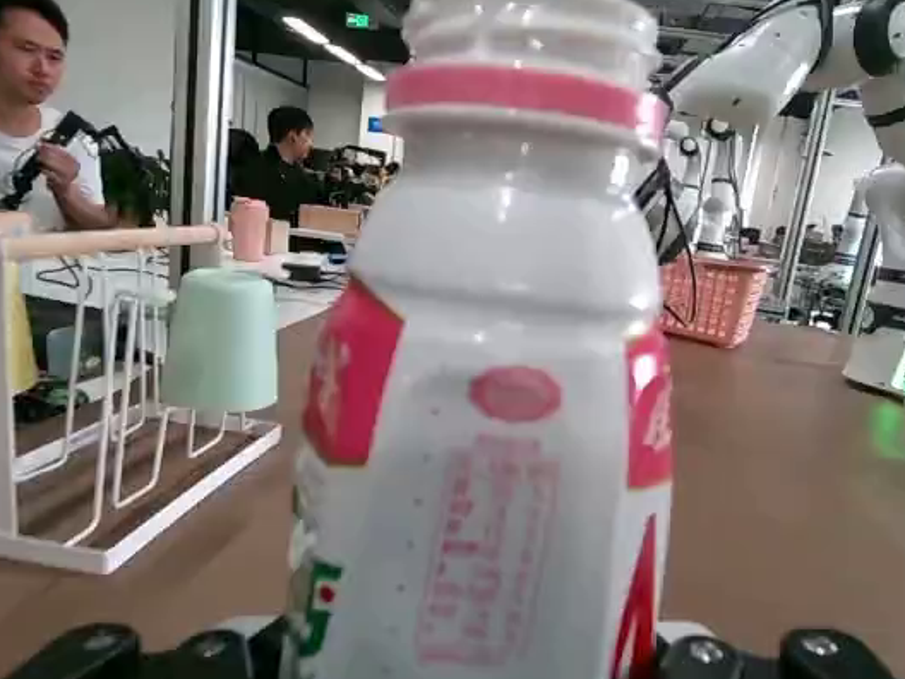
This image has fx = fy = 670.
how far is it the white bottle @ (x=484, y=468) to the red-and-white label @ (x=362, y=330)
a. 0.012 m
b. 0.024 m
Answer: b
What size is the red-and-white label @ (x=362, y=330) along its longest edge?
a. 0.023 m
b. 0.040 m
Answer: a
how far away is the white bottle @ (x=484, y=468) from the camera in this shot
a. 0.032 m
b. 0.052 m
c. 0.083 m
Answer: c
